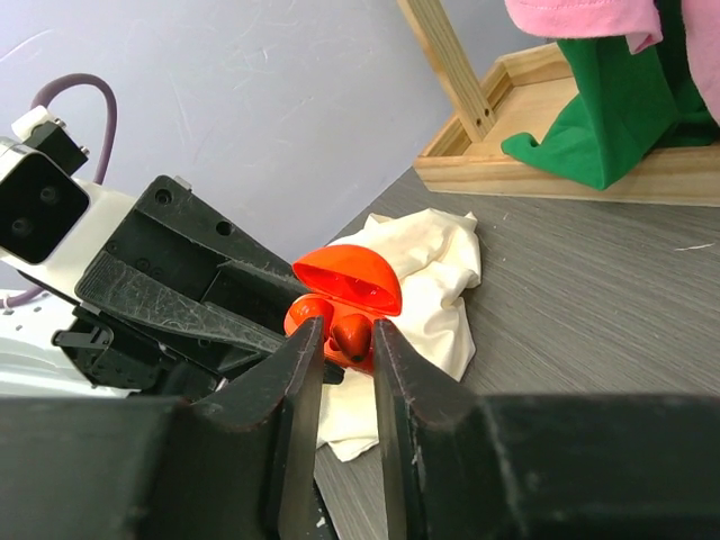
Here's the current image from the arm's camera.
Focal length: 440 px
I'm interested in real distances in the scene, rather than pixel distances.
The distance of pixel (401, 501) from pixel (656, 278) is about 36 cm.
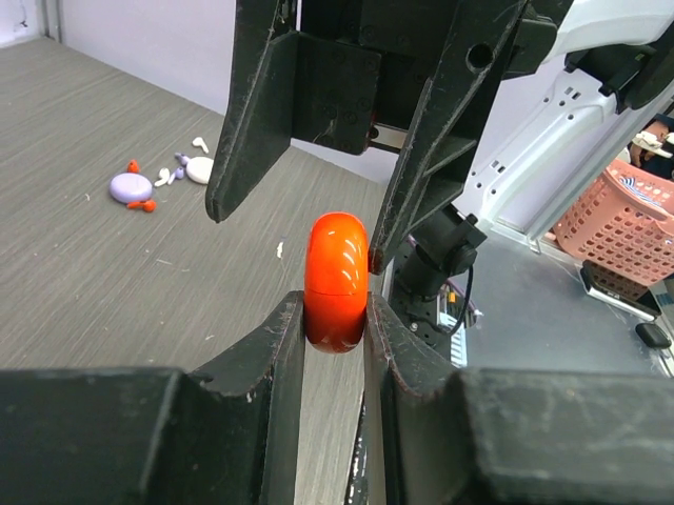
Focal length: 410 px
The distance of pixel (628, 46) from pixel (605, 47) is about 2 cm.
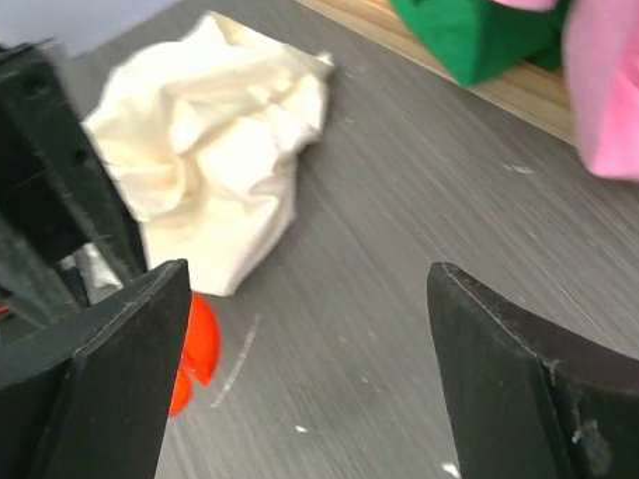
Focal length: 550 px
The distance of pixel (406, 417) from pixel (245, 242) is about 18 cm.
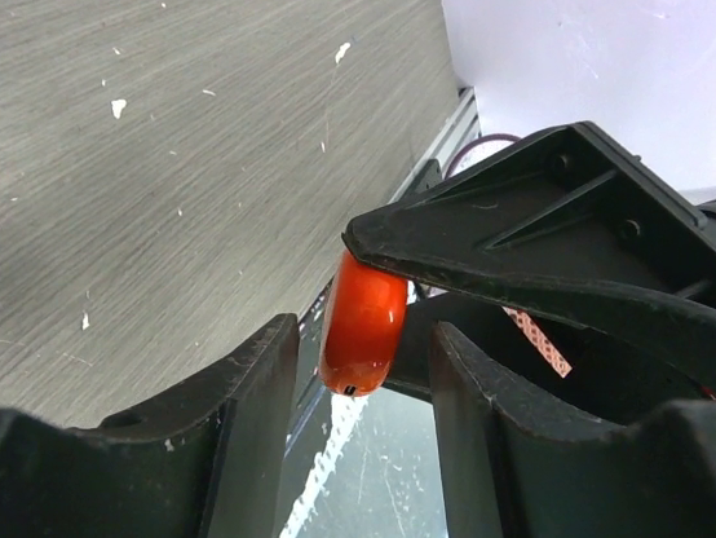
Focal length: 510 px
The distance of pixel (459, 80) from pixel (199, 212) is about 57 cm.
